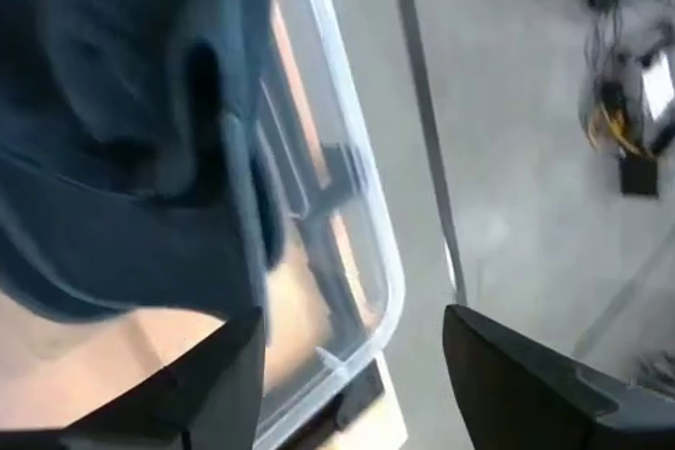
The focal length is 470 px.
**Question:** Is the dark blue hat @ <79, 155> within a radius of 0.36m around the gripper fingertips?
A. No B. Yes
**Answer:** B

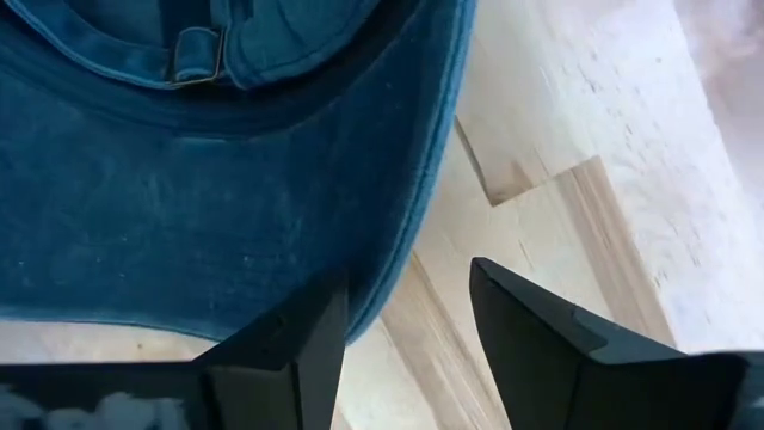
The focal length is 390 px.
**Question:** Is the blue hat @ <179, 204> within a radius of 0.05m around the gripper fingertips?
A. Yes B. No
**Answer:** B

